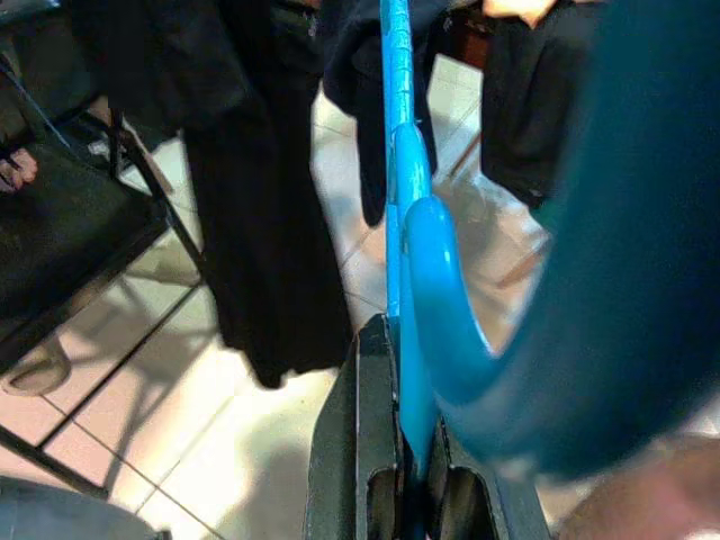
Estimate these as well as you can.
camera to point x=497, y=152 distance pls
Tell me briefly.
From the lens, point x=497, y=152 is about 23.1 inches away.
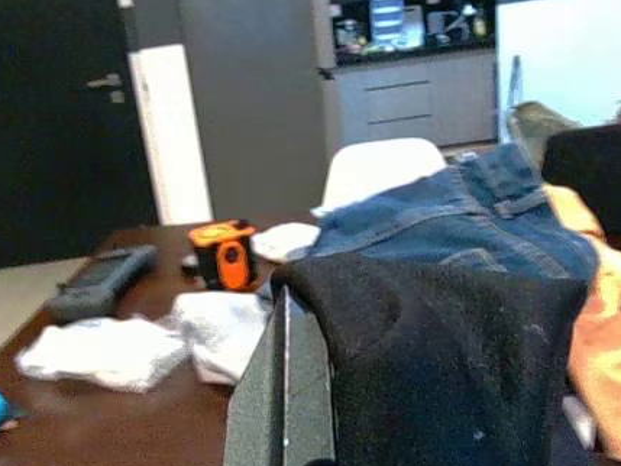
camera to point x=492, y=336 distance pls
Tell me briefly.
From the lens, point x=492, y=336 is about 3.5 inches away.
